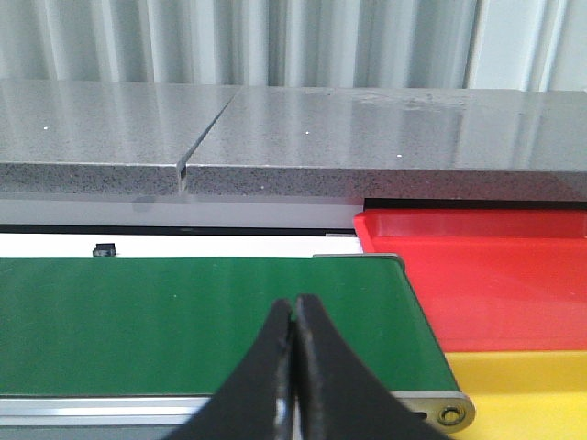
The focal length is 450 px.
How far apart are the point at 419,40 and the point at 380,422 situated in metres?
1.040

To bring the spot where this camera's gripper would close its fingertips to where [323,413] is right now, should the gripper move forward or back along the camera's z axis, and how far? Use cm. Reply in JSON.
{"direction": "back", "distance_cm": 5.1}

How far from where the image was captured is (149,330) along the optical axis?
0.946ft

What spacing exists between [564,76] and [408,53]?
1.138 ft

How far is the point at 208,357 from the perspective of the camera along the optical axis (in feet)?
0.877

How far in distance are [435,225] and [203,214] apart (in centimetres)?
27.9

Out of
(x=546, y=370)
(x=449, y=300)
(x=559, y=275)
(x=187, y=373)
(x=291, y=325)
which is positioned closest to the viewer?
(x=291, y=325)

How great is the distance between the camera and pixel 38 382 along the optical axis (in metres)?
0.248

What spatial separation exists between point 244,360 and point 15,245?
0.525 metres

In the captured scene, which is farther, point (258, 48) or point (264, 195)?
point (258, 48)

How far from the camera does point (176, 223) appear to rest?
0.549 meters

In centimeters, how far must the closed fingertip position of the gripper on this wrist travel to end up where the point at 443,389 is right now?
16.5

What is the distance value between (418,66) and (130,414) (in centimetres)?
95.3

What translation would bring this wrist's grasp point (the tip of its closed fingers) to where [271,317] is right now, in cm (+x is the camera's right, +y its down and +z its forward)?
(-0.6, -0.8, -1.6)

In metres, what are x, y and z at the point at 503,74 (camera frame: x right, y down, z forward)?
(0.456, -0.301, 1.002)

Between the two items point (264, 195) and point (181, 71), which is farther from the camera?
point (181, 71)

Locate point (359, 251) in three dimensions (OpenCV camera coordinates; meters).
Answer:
(0.073, 0.047, 0.520)

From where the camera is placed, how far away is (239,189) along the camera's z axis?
0.516m

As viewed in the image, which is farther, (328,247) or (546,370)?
(328,247)

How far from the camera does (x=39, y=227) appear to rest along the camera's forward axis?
21.67 inches

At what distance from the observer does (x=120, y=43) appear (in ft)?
3.202

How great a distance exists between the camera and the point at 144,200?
0.534 m

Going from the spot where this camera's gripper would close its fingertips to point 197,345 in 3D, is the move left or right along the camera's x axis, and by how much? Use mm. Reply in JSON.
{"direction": "left", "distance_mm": 61}

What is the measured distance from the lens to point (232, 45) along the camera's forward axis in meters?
1.003

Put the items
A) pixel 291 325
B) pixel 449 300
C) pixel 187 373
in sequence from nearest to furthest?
pixel 291 325
pixel 187 373
pixel 449 300

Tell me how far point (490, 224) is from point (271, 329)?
1.653ft

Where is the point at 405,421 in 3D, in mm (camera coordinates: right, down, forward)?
(15, 30, 64)
